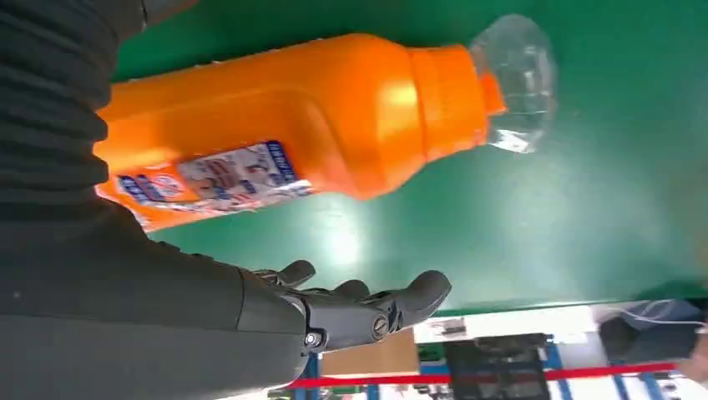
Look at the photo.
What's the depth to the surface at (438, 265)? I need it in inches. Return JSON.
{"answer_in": 19.4}

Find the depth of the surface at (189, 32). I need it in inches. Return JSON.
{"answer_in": 6.7}

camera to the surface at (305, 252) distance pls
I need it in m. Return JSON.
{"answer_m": 0.434}

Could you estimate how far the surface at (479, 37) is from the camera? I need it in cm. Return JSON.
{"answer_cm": 17.4}

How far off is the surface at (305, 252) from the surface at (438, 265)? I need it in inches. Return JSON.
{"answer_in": 7.3}

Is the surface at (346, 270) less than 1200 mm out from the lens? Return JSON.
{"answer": true}

